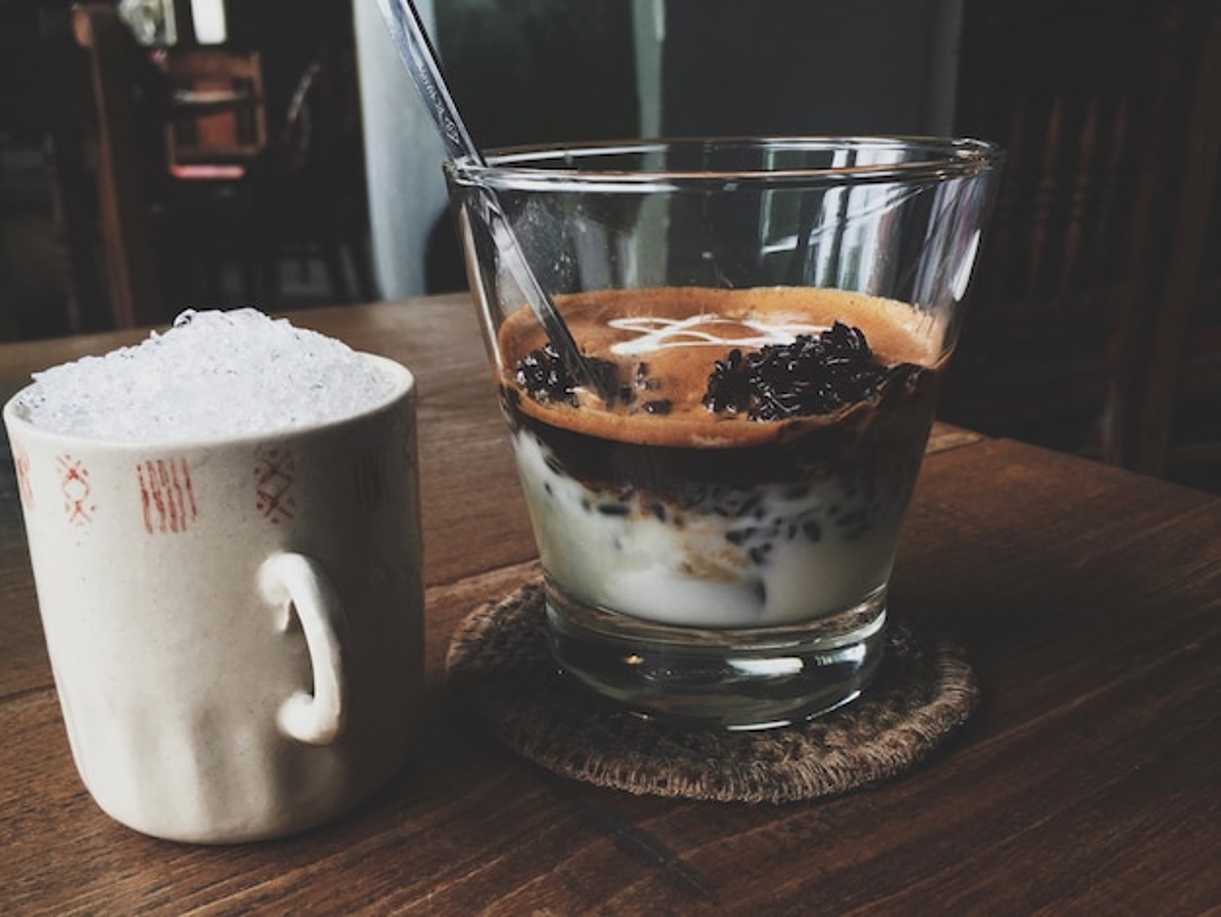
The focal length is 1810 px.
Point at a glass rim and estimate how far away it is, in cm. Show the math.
Position in the image: (671, 178)
Edges: (445, 170), (1003, 155)
Span in the image = sqrt((1003 - 445)^2 + (170 - 155)^2) = 558 px
Real span ≈ 9.1 cm
Depth = focal length * real span / span in the image = 1810 * 9.1 / 558 = 29.5 cm
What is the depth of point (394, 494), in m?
0.273
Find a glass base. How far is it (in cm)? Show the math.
Position in the image: (718, 664)
Edges: (554, 652), (874, 672)
Span in the image = sqrt((874 - 554)^2 + (672 - 652)^2) = 321 px
Real span ≈ 5.3 cm
Depth = focal length * real span / span in the image = 1810 * 5.3 / 321 = 29.9 cm
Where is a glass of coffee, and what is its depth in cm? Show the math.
Position in the image: (722, 397)
Edges: (699, 724), (740, 139)
Span in the image = sqrt((740 - 699)^2 + (724 - 139)^2) = 586 px
Real span ≈ 9.7 cm
Depth = focal length * real span / span in the image = 1810 * 9.7 / 586 = 30.0 cm
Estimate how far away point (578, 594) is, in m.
0.309
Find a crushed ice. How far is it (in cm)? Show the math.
Position in the image: (205, 383)
Edges: (22, 398), (373, 367)
Span in the image = sqrt((373 - 22)^2 + (398 - 367)^2) = 352 px
Real span ≈ 5.2 cm
Depth = focal length * real span / span in the image = 1810 * 5.2 / 352 = 26.7 cm
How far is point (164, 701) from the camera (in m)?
0.262
